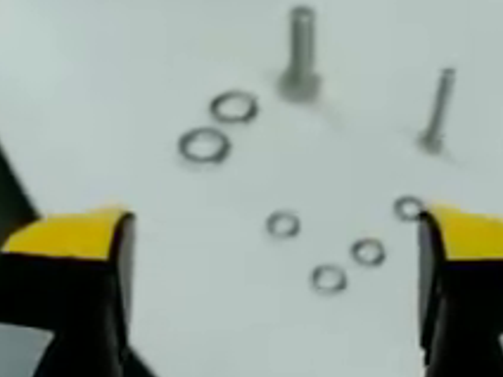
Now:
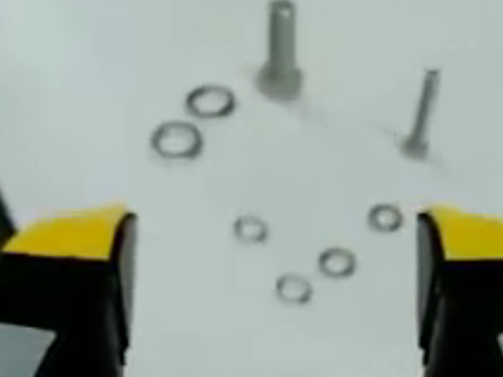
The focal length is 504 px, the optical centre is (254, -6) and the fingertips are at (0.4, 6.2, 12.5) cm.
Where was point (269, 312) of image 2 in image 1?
[303, 302]
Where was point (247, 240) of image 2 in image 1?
[280, 235]
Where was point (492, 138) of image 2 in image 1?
[502, 133]
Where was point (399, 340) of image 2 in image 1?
[401, 340]
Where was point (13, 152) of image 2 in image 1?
[38, 162]
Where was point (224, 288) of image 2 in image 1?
[256, 281]
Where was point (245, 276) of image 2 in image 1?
[278, 268]
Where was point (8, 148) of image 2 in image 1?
[33, 158]
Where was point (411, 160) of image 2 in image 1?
[428, 155]
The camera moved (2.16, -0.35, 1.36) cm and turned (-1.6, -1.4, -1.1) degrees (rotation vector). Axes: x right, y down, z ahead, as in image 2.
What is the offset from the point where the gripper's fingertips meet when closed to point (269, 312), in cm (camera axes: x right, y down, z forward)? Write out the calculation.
Same point in image 1: (303, 302)
Lens distortion: too large to triangulate
Depth by eye ≈ 20.0 cm
Right of the camera ≈ 0.7 cm
Down from the camera ≈ 14.8 cm
From the fingertips = (right, down, depth) - fingertips = (0.7, 14.8, 20.0) - (0.4, 6.2, 12.5) = (0.3, 8.6, 7.5) cm
Between the fingers? no
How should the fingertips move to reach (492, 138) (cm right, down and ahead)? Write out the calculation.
Same point in image 1: (502, 133)
Lens distortion: too large to triangulate
Depth by eye ≈ 29.3 cm
Right of the camera ≈ 15.5 cm
Down from the camera ≈ 9.4 cm
From the fingertips = (right, down, depth) - fingertips = (15.5, 9.4, 29.3) - (0.4, 6.2, 12.5) = (15.1, 3.2, 16.8) cm
Between the fingers? no
